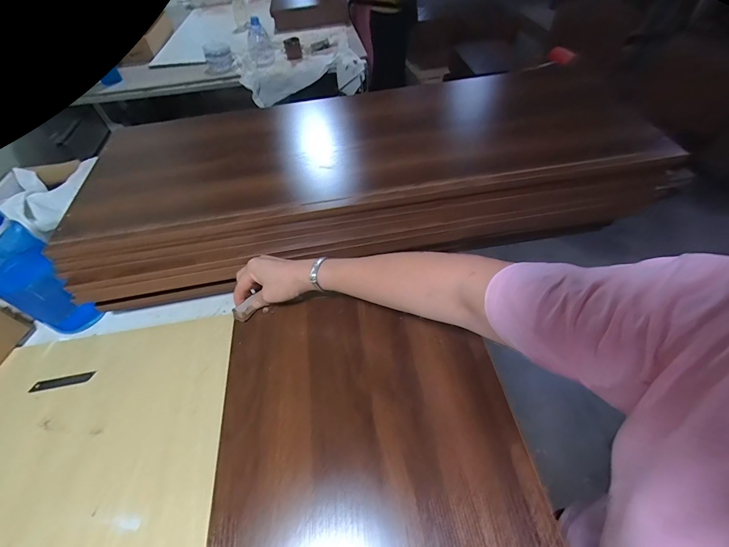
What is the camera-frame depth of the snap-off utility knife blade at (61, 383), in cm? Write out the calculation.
Edge pixels: (29, 389), (92, 376)
Real size parallel to the image plane: about 10.8 cm
Size in the image = sqrt((92 - 29)^2 + (389 - 376)^2) = 64 px
Focal length: about 330 px
Distance = focal length * real size / size in the image = 330 * 10.8 / 64 = 55.7 cm
